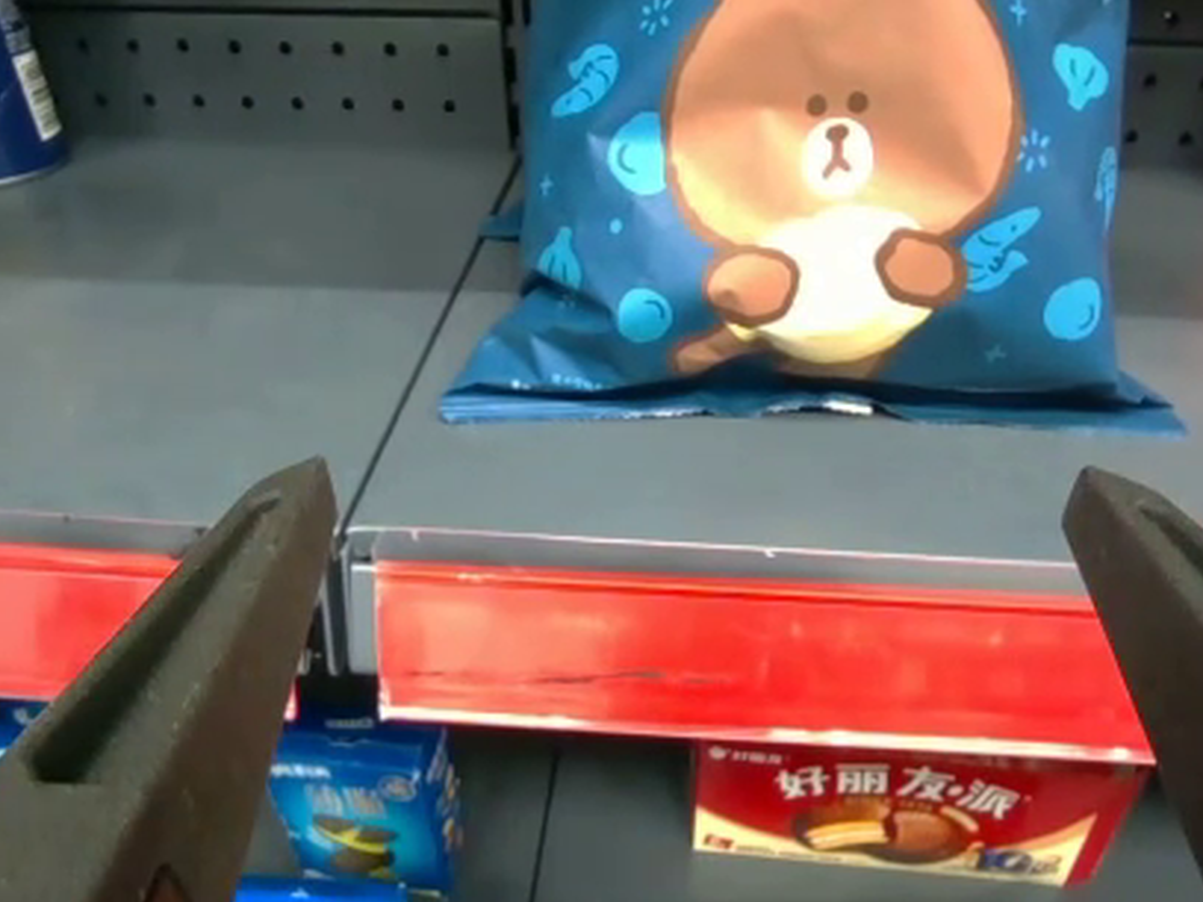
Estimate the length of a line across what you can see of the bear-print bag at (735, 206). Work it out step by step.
Real span ~ 16.1 cm
Edge pixels: (525, 204), (1112, 211)
Span in the image = sqrt((1112 - 525)**2 + (211 - 204)**2) = 587 px
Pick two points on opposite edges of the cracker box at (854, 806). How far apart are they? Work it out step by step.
Real span ~ 24.7 cm
Edge pixels: (696, 795), (1120, 827)
Span in the image = sqrt((1120 - 696)**2 + (827 - 795)**2) = 425 px
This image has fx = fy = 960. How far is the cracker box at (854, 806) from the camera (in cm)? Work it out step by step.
Distance = focal length * real span / span in the image = 960 * 24.7 / 425 = 55.8 cm
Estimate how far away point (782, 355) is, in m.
0.26
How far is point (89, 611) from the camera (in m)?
0.25
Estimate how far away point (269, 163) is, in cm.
45.2
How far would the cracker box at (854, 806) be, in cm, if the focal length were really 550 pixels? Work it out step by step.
Distance = focal length * real span / span in the image = 550 * 24.7 / 425 = 32.0 cm
